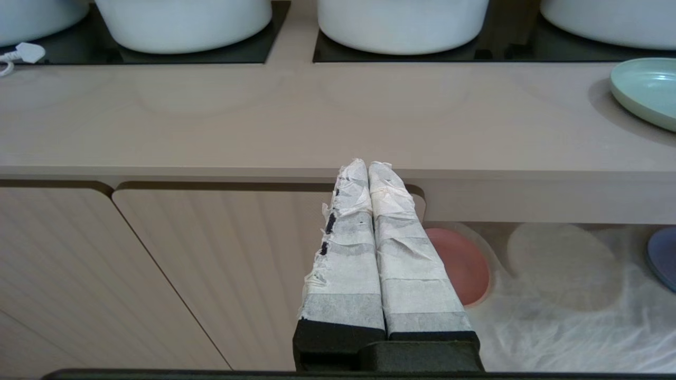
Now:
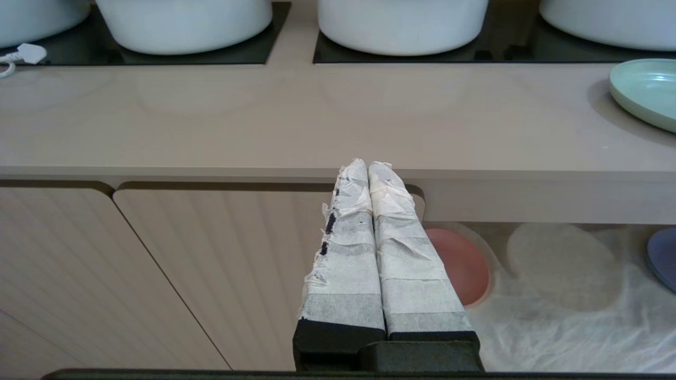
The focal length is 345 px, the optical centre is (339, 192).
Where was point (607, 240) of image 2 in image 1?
[607, 240]
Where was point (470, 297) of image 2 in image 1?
[470, 297]
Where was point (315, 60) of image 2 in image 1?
[314, 59]
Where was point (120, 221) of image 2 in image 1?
[119, 221]
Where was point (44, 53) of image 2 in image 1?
[43, 52]
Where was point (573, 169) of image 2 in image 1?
[574, 169]
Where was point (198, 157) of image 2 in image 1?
[197, 157]
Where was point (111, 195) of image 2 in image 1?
[110, 195]
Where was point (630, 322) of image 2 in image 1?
[630, 322]
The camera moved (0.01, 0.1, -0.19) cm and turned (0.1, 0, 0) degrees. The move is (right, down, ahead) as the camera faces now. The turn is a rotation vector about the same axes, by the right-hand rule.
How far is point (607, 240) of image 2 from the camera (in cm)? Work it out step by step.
Match in image 1: (607, 240)
Lens distortion: small
With the camera's turn undone = (607, 240) rotated by (-0.1, 0, 0) degrees = (607, 241)
Parallax in y = 241 − 240 = 1 px, too small to triangulate
Depth by eye ≈ 80.5 cm
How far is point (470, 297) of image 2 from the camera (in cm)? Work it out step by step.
Match in image 1: (470, 297)
Lens distortion: small
With the camera's turn undone = (470, 297) rotated by (-0.1, 0, 0) degrees = (470, 298)
Parallax in y = 298 − 297 = 1 px, too small to triangulate
Depth by eye ≈ 71.3 cm
